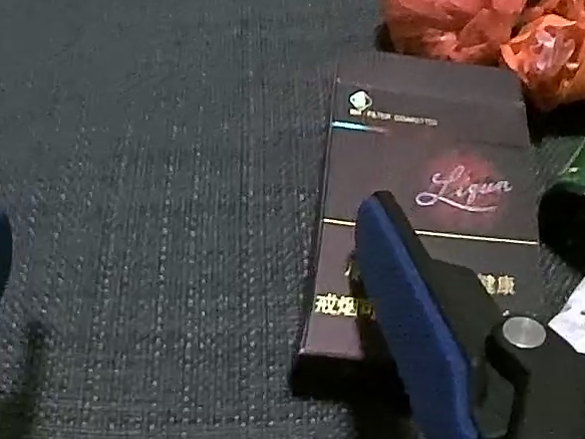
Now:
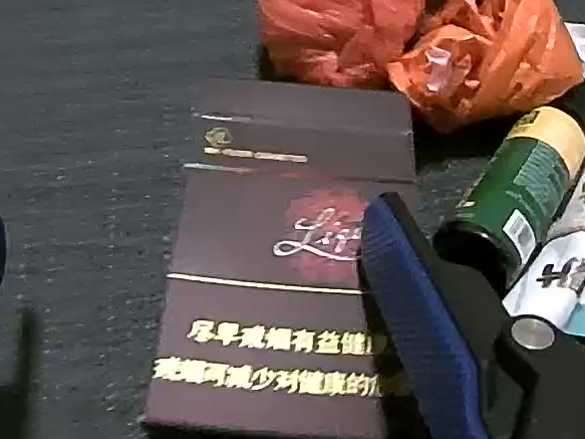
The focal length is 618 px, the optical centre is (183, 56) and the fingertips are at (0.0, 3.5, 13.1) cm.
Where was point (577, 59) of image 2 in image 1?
out of view
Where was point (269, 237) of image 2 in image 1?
[411, 189]
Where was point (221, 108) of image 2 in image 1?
[358, 77]
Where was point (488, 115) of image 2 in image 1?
[583, 96]
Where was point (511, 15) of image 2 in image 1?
out of view
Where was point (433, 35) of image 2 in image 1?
[537, 23]
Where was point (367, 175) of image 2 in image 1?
[489, 139]
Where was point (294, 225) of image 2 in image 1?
[431, 179]
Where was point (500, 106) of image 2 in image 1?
out of view
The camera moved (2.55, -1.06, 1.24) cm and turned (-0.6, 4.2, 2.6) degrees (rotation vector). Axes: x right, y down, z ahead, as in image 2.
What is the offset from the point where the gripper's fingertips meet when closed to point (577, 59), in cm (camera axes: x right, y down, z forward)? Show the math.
Same point in image 1: out of view, so can't triangulate
Estimated depth ≈ 14.5 cm
Right of the camera ≈ 10.9 cm
Down from the camera ≈ 0.1 cm
Offset = (right, down, depth) - fingertips = (10.9, 0.1, 14.5) - (0.0, 3.5, 13.1) = (10.9, -3.4, 1.4) cm
Between the fingers? no
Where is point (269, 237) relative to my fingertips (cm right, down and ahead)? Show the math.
Same point in image 1: (411, 189)
Lens distortion: too large to triangulate
Estimated depth ≈ 12.4 cm
Right of the camera ≈ 1.8 cm
Down from the camera ≈ 3.8 cm
Offset = (right, down, depth) - fingertips = (1.8, 3.8, 12.4) - (0.0, 3.5, 13.1) = (1.8, 0.3, -0.7) cm
Between the fingers? yes
